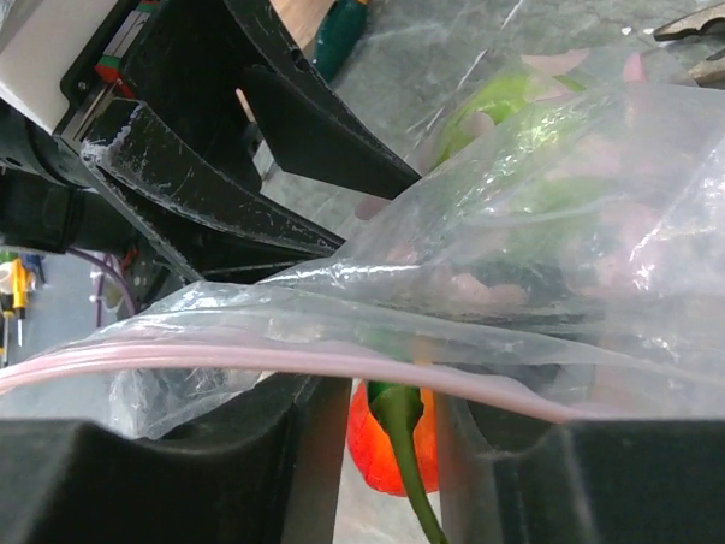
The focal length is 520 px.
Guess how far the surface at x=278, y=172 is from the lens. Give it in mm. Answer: That's 428 mm.
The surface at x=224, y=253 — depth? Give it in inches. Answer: Looks like 7.8 in.
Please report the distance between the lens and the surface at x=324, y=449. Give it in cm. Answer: 9.9 cm or so.
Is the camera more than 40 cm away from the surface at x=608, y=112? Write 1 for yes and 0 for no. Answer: 0
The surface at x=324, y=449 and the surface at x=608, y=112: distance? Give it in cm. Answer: About 13.9 cm.
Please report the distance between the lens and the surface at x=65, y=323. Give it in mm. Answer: Somewhere near 742 mm.
